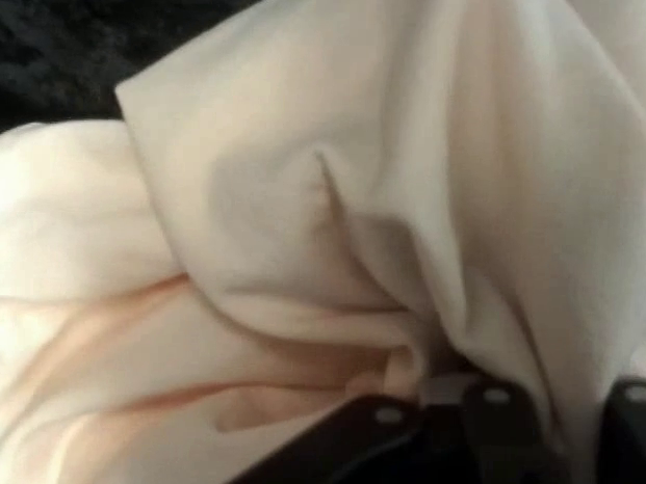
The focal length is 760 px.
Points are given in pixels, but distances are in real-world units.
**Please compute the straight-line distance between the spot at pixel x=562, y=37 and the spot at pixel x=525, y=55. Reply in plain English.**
That's roughly 8 millimeters.

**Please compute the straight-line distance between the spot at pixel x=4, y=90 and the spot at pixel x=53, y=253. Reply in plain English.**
That's roughly 87 millimeters.

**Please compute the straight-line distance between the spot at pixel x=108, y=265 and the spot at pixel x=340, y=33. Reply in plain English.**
That's roughly 73 millimeters.

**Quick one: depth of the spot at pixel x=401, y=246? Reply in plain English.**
About 142 millimeters.

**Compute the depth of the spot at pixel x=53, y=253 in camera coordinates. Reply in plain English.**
Its depth is about 176 millimeters.

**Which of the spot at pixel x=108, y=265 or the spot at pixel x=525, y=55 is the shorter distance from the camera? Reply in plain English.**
Going with the spot at pixel x=525, y=55.

